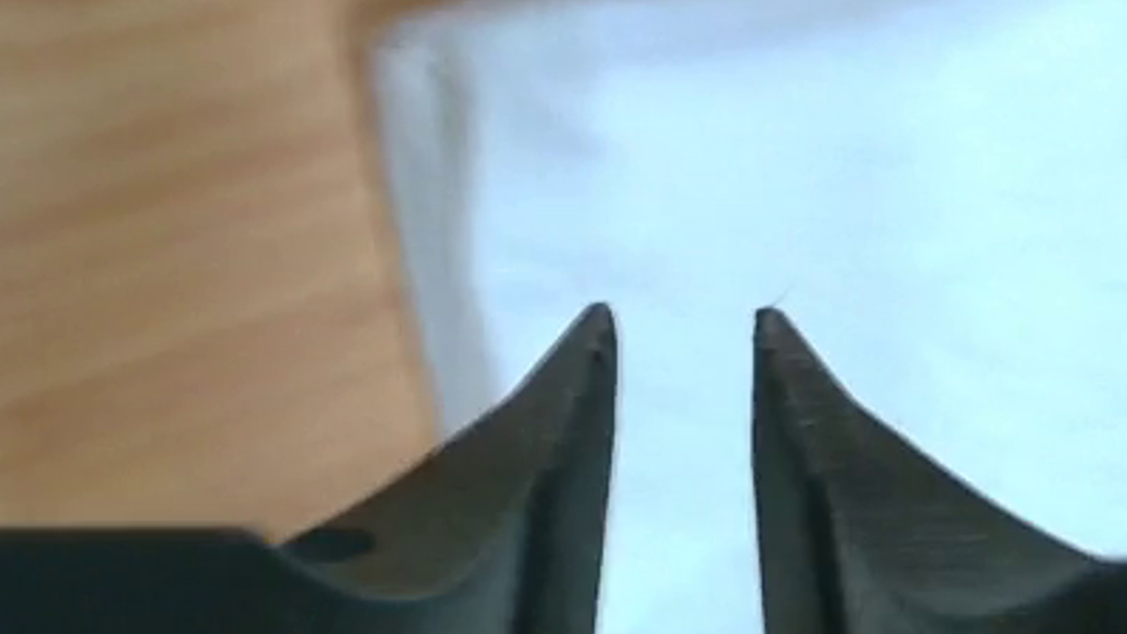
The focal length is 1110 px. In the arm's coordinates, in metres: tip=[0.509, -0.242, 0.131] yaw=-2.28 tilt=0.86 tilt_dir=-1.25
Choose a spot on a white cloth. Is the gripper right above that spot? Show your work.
White cloth: pixel (938, 137)
Going straight down, the gripper lands at: (464, 231)
Gap right in the picture ≈ 0.125 m
Gap up in the picture ≈ 0.014 m
Picture right, in the arm's axes = (cos(yaw), sin(yaw)) = (cos(-2.28), sin(-2.28)) = (-0.651, -0.759)
Picture up, in the arm's axes = (-sin(yaw), cos(yaw)) = (0.759, -0.651)
Move = gap right × picture right + gap up × picture up = 0.125 × (-0.651, -0.759) + 0.014 × (0.759, -0.651) = (-0.071, -0.104) m
New position = tip + move = (0.509, -0.242) + (-0.071, -0.104) = (0.438, -0.346) m
Length of the move = √((-0.071)² + (-0.104)²) = 0.126 m
Lined up (within 0.02 m)? 0.126 ≥ 0.02, so no
